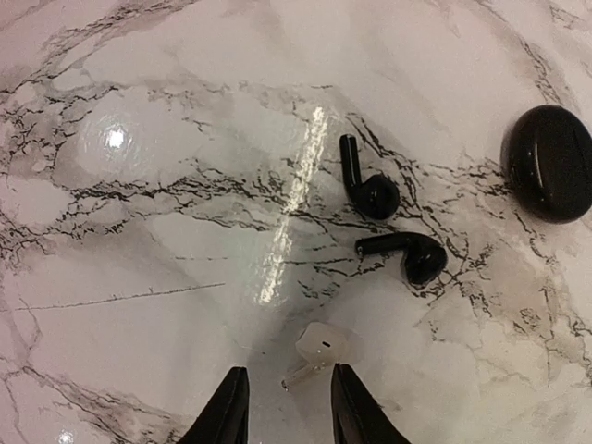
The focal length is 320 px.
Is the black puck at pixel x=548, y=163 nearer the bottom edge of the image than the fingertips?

no

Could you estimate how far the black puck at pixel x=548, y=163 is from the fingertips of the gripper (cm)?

roughly 12.4 cm

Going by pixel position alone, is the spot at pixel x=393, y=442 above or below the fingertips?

below

